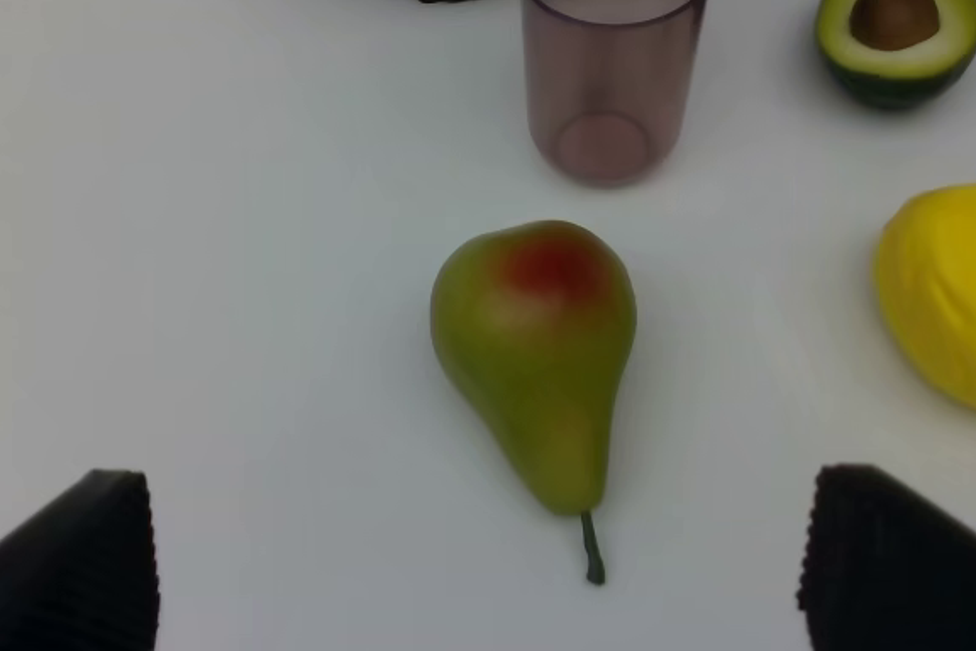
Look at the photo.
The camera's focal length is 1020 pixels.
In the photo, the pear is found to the right of the gripper.
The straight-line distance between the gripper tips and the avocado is 361 mm.
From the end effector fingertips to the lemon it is 279 mm.
